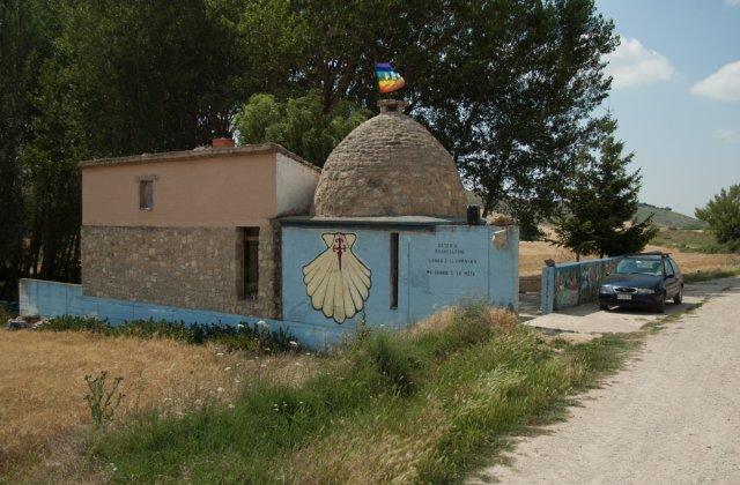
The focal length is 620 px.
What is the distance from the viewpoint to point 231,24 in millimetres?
23359

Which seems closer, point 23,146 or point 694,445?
point 694,445

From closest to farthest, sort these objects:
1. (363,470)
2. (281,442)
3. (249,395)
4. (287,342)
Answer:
(363,470)
(281,442)
(249,395)
(287,342)

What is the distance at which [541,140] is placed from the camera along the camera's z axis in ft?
84.5

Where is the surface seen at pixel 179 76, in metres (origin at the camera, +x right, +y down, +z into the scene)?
(-7.94, -6.93, 25.69)

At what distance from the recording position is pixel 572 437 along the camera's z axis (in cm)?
620

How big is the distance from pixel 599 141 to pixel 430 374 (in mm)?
20519

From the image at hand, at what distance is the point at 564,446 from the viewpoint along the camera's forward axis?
594 cm

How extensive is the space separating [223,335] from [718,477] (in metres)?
12.3

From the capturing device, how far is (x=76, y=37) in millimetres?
24359

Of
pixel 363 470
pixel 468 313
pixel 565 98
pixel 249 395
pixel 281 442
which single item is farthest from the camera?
pixel 565 98

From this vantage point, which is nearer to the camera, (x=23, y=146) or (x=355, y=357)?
(x=355, y=357)

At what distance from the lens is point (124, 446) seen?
5.80 m

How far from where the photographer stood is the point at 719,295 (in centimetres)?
2042

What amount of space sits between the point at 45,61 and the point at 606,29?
23761 mm

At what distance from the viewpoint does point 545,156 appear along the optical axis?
26141mm

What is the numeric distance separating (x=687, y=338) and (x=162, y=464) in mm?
10145

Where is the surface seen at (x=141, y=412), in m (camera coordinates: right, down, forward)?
(-2.43, 1.82, 6.55)

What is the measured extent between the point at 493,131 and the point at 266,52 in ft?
32.3

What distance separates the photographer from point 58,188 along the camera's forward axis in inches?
1068

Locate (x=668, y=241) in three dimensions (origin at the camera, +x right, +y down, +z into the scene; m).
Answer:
(36.72, -0.07, 75.56)

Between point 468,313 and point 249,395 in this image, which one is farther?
point 468,313

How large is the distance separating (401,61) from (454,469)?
2097 cm
